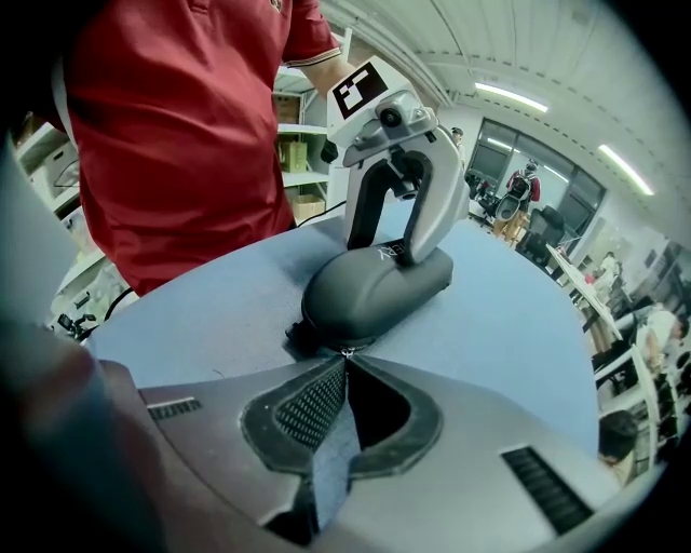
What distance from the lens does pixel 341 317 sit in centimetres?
9.5

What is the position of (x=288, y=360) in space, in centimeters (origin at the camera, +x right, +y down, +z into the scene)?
(-4.7, 6.6, 11.5)

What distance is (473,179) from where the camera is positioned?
3.234 metres

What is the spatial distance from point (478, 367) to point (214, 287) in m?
0.289

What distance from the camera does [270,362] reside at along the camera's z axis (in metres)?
0.111

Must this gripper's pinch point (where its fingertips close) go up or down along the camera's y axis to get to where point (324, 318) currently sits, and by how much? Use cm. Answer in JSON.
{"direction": "up", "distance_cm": 2.7}

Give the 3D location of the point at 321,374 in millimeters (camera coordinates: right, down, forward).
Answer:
(-16, 56, 83)

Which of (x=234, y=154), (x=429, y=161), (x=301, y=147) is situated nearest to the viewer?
(x=429, y=161)

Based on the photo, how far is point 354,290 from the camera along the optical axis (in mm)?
99

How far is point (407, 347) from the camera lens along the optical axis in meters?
0.135

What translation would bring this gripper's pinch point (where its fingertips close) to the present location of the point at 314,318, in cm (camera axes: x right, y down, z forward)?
(-1.5, -2.6, -0.6)

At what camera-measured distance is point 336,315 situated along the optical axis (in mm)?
96

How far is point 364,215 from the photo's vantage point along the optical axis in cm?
15.2

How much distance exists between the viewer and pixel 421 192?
10.6 centimetres

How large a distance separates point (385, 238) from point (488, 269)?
20.9 cm

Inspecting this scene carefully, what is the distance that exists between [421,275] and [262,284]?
6.20 inches

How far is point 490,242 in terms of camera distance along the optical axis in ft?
1.189

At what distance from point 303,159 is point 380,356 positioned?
1631 millimetres

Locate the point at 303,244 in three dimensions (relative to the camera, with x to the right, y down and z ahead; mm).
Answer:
(-64, -44, 228)

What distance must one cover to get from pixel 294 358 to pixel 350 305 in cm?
6.7

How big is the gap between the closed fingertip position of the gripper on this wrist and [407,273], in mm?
75

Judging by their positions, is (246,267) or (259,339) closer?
(259,339)

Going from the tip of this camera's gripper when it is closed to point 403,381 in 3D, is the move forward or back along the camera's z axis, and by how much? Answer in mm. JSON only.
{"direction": "back", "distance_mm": 36}

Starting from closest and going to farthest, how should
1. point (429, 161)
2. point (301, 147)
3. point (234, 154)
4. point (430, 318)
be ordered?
point (429, 161)
point (430, 318)
point (234, 154)
point (301, 147)

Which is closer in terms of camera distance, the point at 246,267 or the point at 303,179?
the point at 246,267

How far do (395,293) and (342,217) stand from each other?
0.244m

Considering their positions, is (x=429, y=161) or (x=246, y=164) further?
(x=246, y=164)
